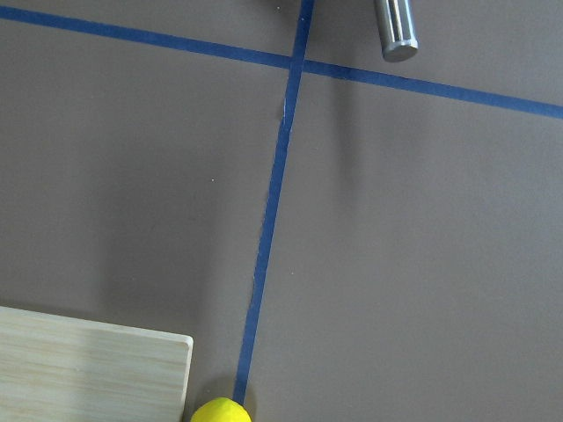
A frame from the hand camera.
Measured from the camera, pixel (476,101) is 34.2 centimeters away.
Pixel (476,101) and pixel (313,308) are 22.2 centimeters apart.
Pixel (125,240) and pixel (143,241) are 1.5 centimeters apart.
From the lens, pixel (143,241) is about 33.9 centimeters away.
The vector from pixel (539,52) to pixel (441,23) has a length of 8.8 centimeters.
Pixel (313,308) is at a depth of 34.5 centimeters.
